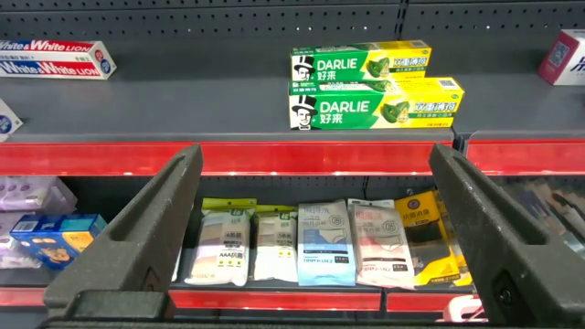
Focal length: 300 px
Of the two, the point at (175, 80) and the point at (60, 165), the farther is the point at (175, 80).
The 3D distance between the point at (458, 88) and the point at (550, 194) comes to 490 mm.
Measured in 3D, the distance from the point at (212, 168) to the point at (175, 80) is 180 mm.
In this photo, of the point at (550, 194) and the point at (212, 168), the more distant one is the point at (550, 194).
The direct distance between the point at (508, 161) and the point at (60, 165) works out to 513 mm.
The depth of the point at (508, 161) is 333 mm.
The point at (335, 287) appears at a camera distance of 628 mm.
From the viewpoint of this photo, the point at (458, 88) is 316 mm away.
